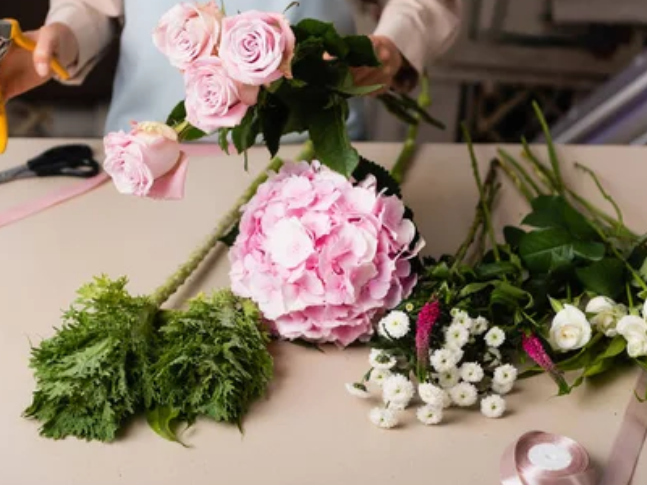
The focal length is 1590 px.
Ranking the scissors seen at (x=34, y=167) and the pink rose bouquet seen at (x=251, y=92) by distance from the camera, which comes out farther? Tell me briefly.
That would be the scissors.
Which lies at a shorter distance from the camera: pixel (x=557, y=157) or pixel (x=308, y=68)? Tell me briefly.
Pixel (x=308, y=68) is closer.
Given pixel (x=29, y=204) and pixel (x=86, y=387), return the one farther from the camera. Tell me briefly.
Pixel (x=29, y=204) is deeper.
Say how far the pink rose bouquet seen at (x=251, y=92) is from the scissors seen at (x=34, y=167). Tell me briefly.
roughly 1.5 feet
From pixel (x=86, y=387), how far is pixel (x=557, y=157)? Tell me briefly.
About 2.3 feet.
